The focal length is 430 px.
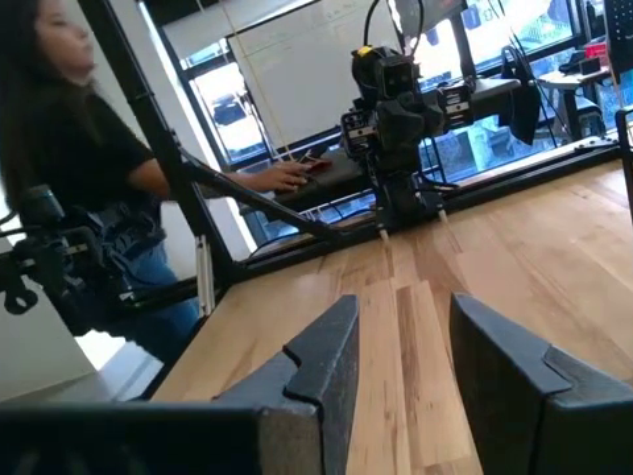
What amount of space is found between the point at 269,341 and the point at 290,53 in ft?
9.920

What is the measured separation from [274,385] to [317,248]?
28.90 inches

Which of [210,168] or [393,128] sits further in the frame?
[210,168]

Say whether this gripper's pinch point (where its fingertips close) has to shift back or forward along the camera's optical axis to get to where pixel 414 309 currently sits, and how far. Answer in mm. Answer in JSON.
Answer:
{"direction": "forward", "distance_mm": 383}

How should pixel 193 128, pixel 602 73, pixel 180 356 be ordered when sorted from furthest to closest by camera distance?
pixel 193 128, pixel 602 73, pixel 180 356

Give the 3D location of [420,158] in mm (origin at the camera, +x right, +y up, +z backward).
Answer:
(177, 133, -711)

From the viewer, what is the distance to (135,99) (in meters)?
0.746

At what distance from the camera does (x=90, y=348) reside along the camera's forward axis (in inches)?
112.13

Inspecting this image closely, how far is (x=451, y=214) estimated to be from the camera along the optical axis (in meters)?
0.730

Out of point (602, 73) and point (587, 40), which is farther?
point (587, 40)

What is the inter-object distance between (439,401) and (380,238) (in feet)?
1.436

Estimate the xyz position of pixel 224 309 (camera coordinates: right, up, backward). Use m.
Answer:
(-0.149, -0.119, -0.731)

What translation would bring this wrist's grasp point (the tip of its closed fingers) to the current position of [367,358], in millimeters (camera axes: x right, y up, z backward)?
(30, -106, -331)

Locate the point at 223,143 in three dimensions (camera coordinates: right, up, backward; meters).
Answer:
(-0.767, 0.794, -3.714)

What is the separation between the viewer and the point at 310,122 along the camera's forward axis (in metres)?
3.314

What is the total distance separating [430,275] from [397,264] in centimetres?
8.0

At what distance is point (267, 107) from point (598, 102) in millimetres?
2509

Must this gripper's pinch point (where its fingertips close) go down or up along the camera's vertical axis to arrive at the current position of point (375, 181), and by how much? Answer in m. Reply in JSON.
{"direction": "up", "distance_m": 0.116}

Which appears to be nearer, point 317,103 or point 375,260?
point 375,260

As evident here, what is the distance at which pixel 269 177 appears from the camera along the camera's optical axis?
1183mm

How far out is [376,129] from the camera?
563 millimetres

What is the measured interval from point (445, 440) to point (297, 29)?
3277mm

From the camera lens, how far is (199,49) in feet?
11.540

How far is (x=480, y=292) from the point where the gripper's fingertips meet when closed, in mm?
396

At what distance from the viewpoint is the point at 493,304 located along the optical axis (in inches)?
17.07

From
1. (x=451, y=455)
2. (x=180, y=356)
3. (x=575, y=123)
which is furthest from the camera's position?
(x=575, y=123)

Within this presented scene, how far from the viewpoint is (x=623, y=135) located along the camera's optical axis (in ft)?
0.837
